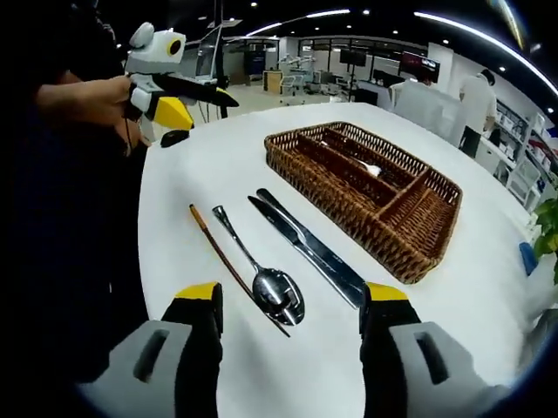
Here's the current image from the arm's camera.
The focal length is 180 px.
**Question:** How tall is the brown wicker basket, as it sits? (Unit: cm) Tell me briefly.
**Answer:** The brown wicker basket stands 5.3 cm high.

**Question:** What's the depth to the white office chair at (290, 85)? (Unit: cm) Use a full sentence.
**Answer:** From where the picture was taken, the white office chair at (290, 85) is about 348.2 cm away.

